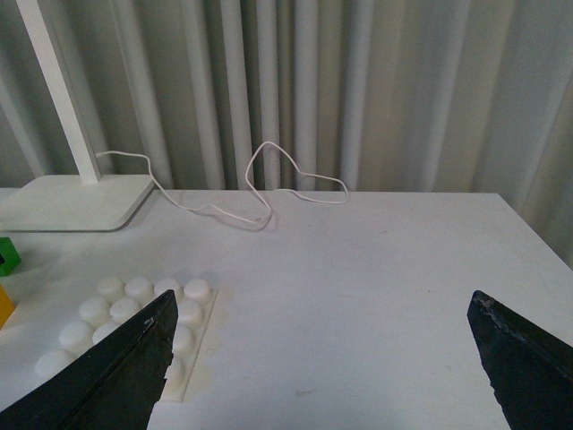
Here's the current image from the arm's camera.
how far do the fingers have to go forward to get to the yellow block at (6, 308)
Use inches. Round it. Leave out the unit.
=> 7
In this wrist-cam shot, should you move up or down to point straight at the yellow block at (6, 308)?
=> down
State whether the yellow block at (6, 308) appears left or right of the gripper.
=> left
